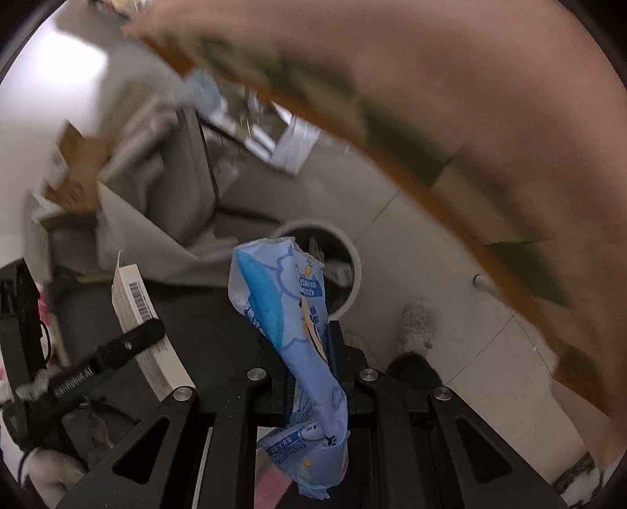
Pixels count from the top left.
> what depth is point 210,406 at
Point 210,406 sits about 6.6 centimeters away.
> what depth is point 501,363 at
Point 501,363 sits about 62.7 centimeters away.
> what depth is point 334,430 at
Point 334,430 sits about 6.7 centimeters away.
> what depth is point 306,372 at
Point 306,372 sits about 7.3 centimeters away.
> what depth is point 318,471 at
Point 318,471 sits about 7.0 centimeters away.
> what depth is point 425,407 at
Point 425,407 sits about 6.5 centimeters away.
